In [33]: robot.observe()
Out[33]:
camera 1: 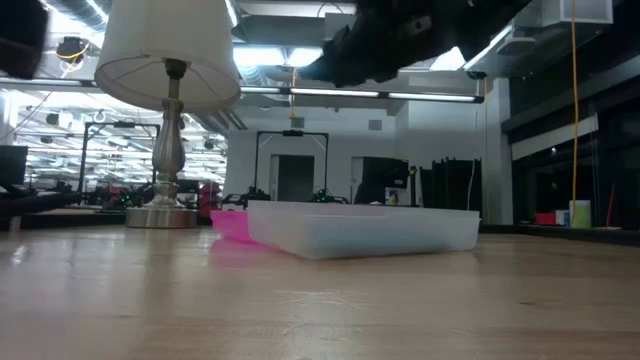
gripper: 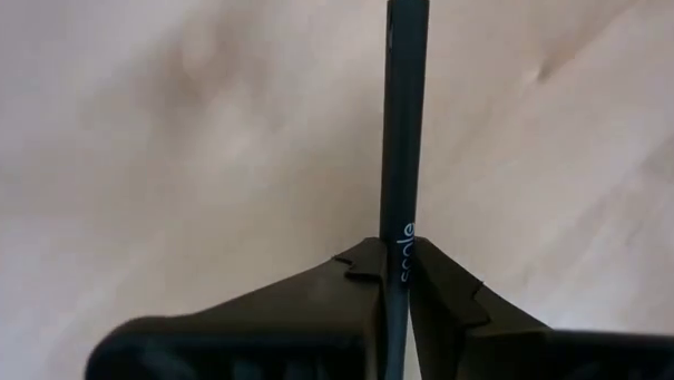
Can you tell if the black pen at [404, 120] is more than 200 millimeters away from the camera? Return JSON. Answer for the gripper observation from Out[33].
{"estimate": false}
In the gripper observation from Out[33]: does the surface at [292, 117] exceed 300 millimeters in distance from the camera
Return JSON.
{"estimate": false}
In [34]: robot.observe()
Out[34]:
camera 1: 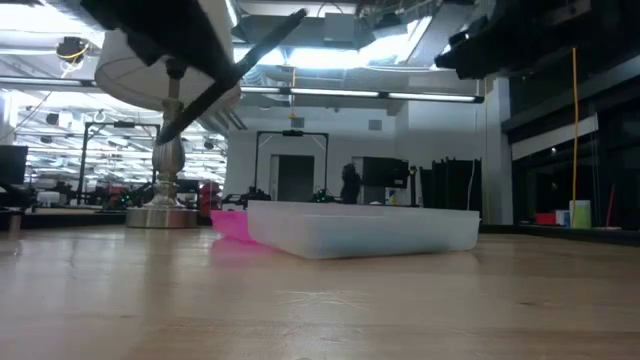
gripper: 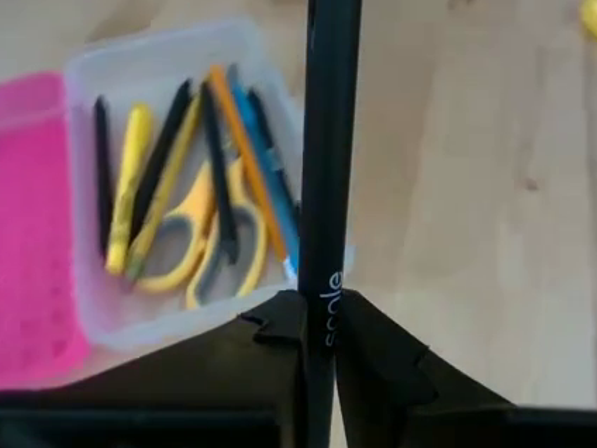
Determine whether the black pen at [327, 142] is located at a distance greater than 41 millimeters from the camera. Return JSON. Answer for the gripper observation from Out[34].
{"estimate": true}
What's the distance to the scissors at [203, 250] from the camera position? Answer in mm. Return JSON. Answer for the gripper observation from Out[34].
{"estimate_mm": 248}
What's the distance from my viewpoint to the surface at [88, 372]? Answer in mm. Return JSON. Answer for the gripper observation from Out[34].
{"estimate_mm": 221}
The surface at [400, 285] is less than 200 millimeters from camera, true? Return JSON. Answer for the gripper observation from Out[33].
{"estimate": true}
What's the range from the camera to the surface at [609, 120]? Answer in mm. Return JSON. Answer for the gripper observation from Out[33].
{"estimate_mm": 133}
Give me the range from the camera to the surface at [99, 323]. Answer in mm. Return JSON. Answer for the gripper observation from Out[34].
{"estimate_mm": 205}
